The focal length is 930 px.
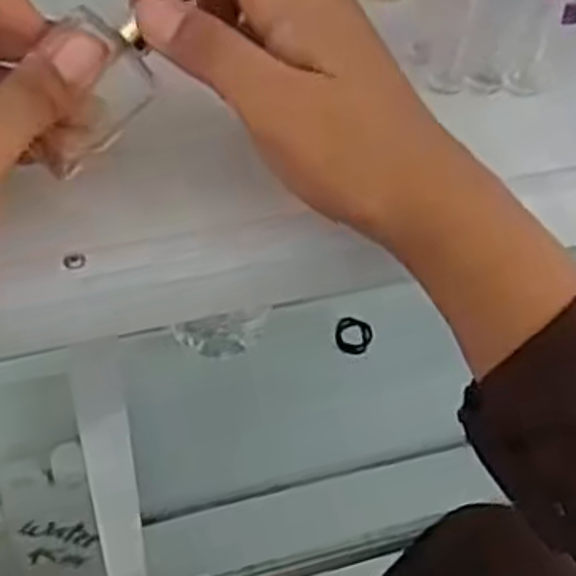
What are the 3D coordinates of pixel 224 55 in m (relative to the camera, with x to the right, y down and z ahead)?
(-0.020, -0.073, 0.288)

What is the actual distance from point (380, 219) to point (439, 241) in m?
0.022

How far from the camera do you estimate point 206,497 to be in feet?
2.742

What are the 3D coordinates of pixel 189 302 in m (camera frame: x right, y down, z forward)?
(-0.081, 0.011, 0.764)

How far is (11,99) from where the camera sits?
0.285m

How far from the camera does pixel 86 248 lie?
0.739 m

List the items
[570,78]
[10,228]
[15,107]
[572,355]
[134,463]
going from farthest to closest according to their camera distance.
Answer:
[134,463] > [10,228] > [570,78] > [572,355] > [15,107]

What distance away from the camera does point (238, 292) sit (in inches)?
30.25

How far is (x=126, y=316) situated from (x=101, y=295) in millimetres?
27

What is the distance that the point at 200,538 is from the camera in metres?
0.837

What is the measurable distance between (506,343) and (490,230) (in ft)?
0.131

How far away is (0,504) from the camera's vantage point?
3.003 ft

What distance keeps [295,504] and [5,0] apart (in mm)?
625

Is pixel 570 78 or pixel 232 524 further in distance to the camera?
pixel 232 524

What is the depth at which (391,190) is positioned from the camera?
0.298 metres

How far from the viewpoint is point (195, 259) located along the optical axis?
76.2 centimetres

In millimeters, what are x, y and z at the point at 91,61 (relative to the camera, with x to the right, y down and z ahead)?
(-64, -74, 301)

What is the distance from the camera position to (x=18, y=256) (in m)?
0.718

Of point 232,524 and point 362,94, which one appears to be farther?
point 232,524

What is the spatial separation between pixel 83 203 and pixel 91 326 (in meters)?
0.100

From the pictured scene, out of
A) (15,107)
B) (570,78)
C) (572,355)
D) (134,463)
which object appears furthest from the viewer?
(134,463)

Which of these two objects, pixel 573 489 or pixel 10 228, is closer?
pixel 573 489

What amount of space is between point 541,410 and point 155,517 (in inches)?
22.32
